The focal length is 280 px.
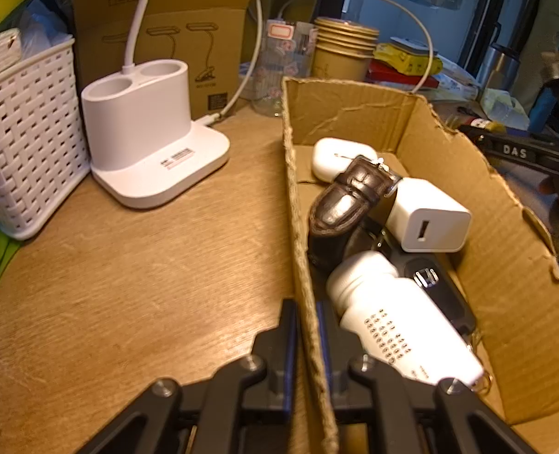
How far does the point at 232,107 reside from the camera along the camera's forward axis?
0.933 ft

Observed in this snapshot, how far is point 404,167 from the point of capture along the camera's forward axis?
0.237 m

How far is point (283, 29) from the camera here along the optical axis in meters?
0.218

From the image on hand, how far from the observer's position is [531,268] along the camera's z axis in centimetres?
10.2

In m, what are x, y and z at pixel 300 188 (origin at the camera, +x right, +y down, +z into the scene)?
(0.015, -0.029, 0.206)

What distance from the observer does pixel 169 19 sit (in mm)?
180

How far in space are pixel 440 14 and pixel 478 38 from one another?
0.895 m

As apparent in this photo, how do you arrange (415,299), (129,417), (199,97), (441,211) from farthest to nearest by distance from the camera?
(199,97), (441,211), (415,299), (129,417)

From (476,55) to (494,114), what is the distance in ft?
2.319

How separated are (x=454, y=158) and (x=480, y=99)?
522 mm

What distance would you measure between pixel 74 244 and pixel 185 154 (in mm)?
107

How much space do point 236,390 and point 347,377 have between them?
31mm

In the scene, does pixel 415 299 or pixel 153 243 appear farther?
pixel 153 243

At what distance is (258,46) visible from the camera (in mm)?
237

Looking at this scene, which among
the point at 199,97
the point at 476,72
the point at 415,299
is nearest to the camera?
the point at 415,299

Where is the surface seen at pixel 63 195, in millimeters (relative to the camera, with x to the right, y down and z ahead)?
(-167, -26, 170)

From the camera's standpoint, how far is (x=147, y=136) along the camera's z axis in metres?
0.190

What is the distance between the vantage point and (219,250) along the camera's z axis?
0.163 m

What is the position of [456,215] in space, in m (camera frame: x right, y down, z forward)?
(0.101, -0.008, 0.139)

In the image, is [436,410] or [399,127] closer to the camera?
[436,410]

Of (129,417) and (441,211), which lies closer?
(129,417)

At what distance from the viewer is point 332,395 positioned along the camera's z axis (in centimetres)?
6.5

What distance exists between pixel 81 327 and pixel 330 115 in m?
0.238
